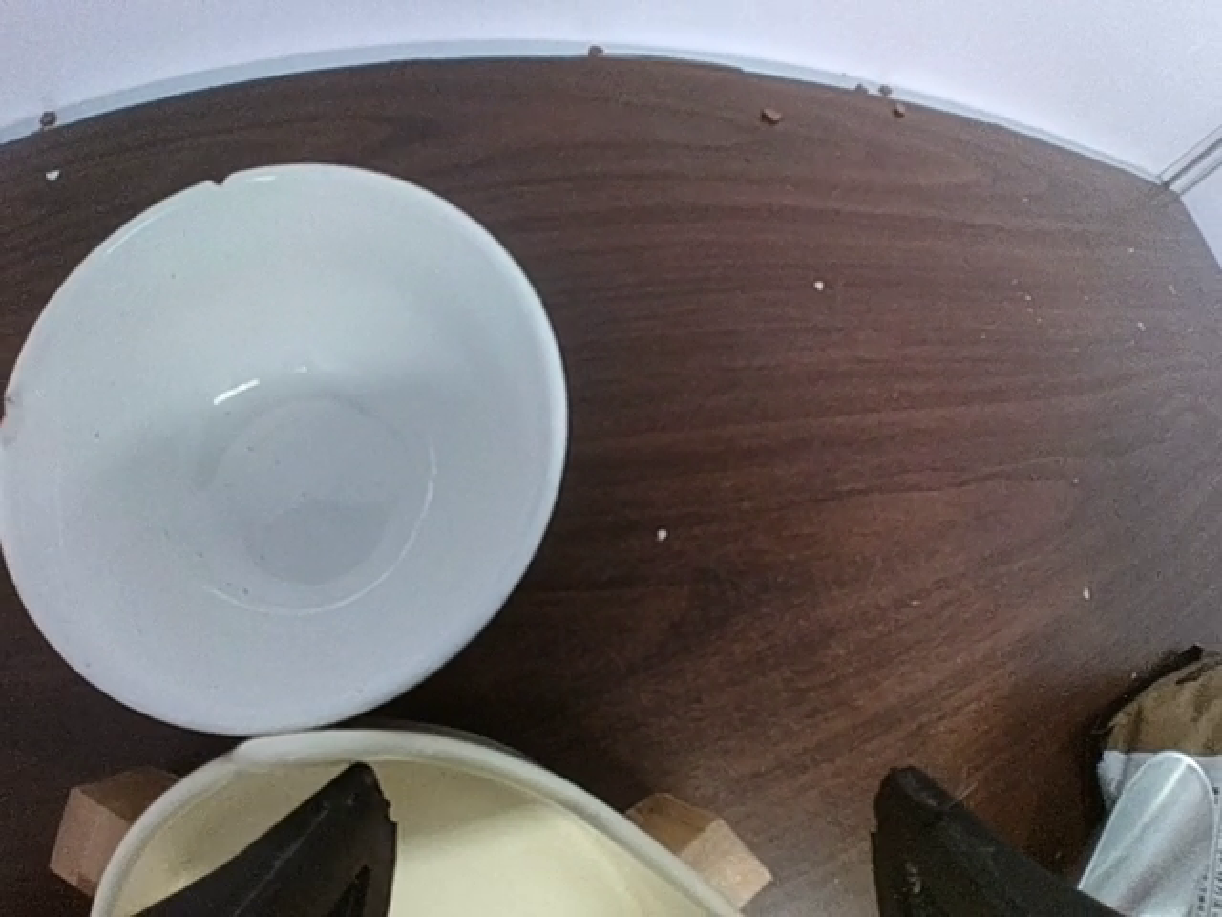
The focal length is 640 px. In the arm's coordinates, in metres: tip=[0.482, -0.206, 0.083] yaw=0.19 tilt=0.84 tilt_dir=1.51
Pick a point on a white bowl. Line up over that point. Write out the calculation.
White bowl: pixel (287, 421)
Going straight down, the gripper lands at: (562, 776)
Offset right in the picture ≈ -0.076 m
Offset up in the picture ≈ 0.078 m
Picture right, in the arm's axes = (cos(yaw), sin(yaw)) = (cos(0.19), sin(0.19)) = (0.982, 0.189)
Picture up, in the arm's axes = (-sin(yaw), cos(yaw)) = (-0.189, 0.982)
Move = offset right × picture right + offset up × picture up = -0.076 × (0.982, 0.189) + 0.078 × (-0.189, 0.982) = (-0.089, 0.062) m
Target = tip + move = (0.482, -0.206) + (-0.089, 0.062) = (0.393, -0.144) m
Distance to move = √((-0.089)² + 0.062²) = 0.108 m
Lined up before moving (within 0.02 m)? 0.108 ≥ 0.02, so no
